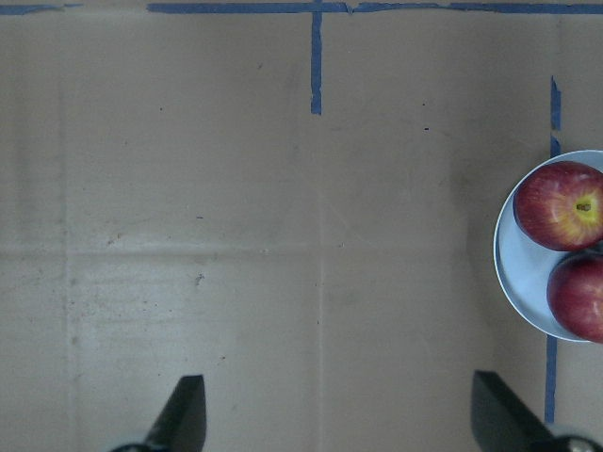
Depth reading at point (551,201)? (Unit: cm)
35.9 cm.
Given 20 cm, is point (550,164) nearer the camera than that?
No
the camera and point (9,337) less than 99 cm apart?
Yes
